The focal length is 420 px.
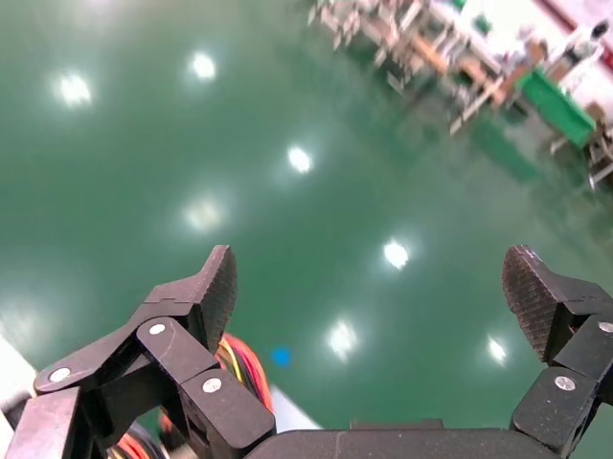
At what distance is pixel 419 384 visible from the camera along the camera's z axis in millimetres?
1651

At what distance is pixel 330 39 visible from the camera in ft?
10.710

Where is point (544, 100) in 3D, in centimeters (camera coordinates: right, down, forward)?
(268.6, -145.7, 449.6)

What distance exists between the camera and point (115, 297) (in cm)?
125.5

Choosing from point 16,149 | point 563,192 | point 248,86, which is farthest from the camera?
point 563,192

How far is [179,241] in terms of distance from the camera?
4.854ft

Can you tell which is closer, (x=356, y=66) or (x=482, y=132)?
(x=356, y=66)

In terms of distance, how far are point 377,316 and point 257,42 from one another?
1.850 m

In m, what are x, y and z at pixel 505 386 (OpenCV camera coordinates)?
(0.971, 0.770, 1.949)

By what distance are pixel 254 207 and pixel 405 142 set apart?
1.587m

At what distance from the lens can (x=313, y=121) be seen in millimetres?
2431

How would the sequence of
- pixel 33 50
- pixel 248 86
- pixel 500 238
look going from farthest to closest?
pixel 500 238
pixel 248 86
pixel 33 50

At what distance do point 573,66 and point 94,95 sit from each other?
17.044 feet

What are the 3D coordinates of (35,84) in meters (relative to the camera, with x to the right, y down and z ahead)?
(-0.958, -0.516, 1.560)

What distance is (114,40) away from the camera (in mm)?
1922

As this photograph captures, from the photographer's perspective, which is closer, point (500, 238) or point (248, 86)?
point (248, 86)

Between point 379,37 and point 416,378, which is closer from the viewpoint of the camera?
point 416,378

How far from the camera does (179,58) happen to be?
209.5 centimetres

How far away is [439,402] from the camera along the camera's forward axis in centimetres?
165.5

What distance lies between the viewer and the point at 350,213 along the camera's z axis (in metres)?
2.089

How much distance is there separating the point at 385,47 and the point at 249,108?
2010 millimetres

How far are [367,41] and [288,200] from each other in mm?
2453

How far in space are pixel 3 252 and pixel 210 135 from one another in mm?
944
